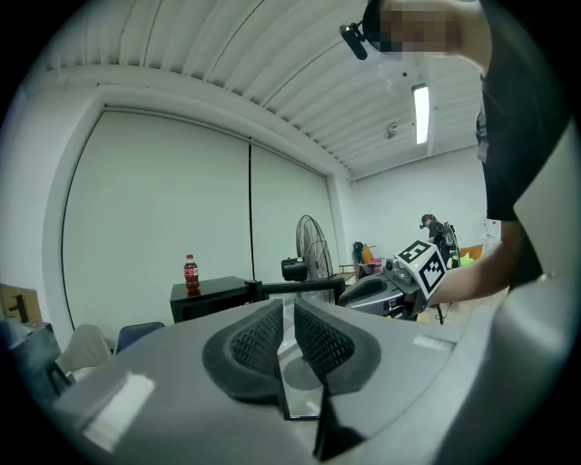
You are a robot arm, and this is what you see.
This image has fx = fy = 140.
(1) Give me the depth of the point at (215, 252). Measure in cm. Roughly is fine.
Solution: 111 cm.
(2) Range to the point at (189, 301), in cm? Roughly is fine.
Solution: 39 cm.
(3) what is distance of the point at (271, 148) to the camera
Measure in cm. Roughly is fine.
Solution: 171 cm.
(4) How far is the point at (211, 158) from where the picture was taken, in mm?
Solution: 1160 mm.
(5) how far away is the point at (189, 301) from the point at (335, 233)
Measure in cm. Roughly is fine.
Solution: 253 cm.
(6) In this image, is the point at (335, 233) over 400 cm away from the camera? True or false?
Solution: False.
